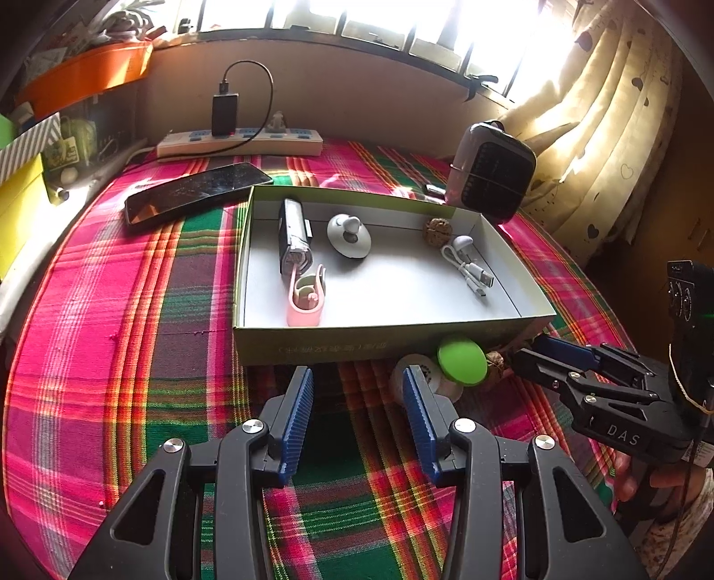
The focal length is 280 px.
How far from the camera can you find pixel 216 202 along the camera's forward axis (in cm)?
22.9

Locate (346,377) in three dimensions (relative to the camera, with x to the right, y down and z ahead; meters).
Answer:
(-0.006, 0.042, 0.152)

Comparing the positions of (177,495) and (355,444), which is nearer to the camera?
(177,495)

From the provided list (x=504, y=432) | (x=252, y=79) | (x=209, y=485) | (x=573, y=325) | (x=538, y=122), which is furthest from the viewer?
(x=538, y=122)

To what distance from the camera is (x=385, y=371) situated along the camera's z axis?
0.16m

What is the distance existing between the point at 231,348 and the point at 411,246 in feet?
0.60

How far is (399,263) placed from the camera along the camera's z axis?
0.23m

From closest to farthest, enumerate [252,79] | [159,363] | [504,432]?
[159,363] < [504,432] < [252,79]

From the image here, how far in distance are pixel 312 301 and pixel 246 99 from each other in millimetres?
480

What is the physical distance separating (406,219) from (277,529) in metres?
0.27

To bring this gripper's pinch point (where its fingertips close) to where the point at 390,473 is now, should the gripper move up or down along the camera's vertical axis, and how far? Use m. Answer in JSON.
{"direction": "down", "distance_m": 0.052}

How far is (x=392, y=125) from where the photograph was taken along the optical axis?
48.4 cm

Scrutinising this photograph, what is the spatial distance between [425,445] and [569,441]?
6.97 inches

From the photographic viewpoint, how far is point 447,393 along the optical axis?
0.14 metres

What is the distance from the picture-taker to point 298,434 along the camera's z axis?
8.5 centimetres

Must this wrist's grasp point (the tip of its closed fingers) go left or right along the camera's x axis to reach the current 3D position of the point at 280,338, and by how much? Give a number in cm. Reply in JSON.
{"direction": "left", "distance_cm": 3.6}

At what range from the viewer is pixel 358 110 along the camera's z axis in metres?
0.45

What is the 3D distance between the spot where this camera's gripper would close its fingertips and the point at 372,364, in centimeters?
3.3

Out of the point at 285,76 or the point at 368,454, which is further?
the point at 285,76

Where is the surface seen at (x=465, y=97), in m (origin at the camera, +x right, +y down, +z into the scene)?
(0.237, -0.451, 0.443)

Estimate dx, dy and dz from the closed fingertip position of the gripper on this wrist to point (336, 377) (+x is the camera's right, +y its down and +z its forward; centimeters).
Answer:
(-1.2, 0.7, 2.0)

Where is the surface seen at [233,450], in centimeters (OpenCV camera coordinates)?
(-3.5, 4.2, 6.4)

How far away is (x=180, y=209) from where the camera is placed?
0.20 m

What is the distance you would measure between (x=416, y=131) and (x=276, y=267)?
50.0 cm

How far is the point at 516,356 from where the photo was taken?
15.9 cm

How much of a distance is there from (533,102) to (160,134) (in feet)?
2.61

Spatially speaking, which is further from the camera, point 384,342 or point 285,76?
point 285,76
